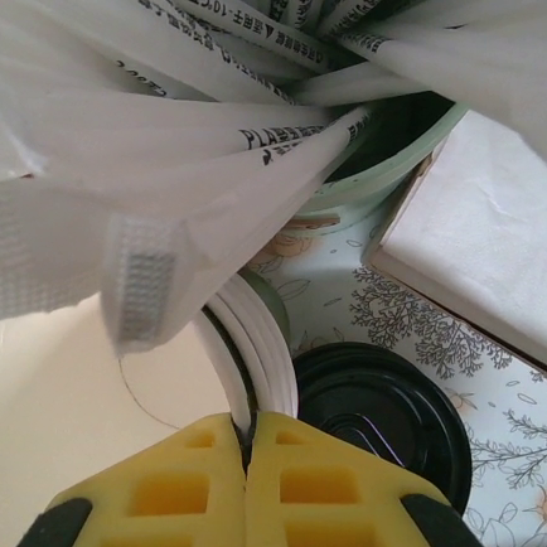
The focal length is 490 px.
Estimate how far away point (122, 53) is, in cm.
9.3
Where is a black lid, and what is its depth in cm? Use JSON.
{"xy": [362, 393], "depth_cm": 22.7}
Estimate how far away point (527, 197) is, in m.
0.20
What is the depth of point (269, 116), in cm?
11.3
